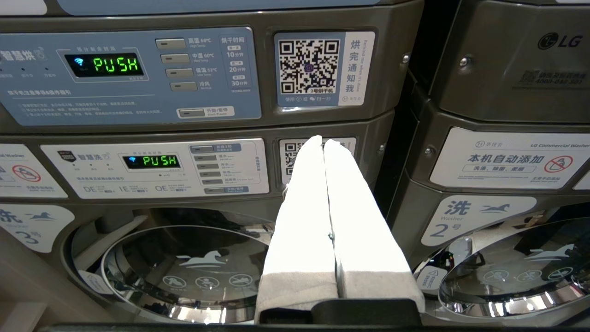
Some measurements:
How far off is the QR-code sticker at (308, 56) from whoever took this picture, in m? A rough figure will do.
0.31 meters.
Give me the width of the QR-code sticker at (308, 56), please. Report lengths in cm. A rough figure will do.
6 centimeters.
